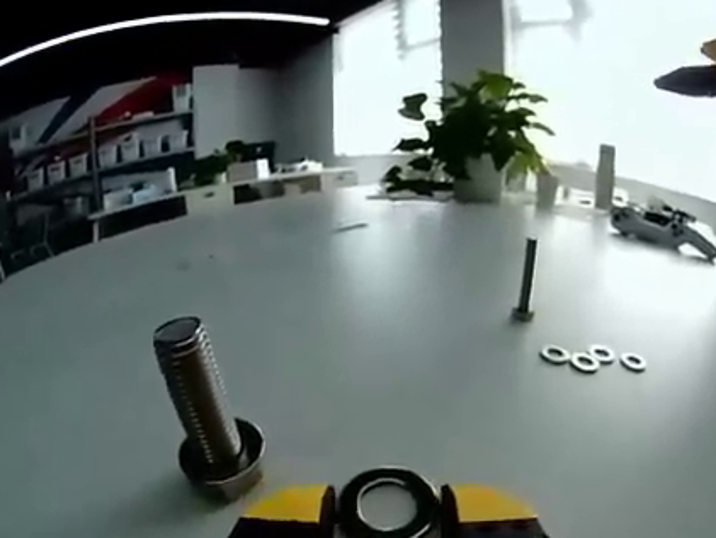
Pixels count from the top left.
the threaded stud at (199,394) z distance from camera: 0.100 m.
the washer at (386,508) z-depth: 0.103 m.
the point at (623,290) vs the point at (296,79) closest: The point at (623,290).
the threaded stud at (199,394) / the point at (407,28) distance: 3.736 m.
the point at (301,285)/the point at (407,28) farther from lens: The point at (407,28).
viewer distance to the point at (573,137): 1.910 m.
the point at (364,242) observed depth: 0.483 m.
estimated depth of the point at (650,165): 1.522 m.
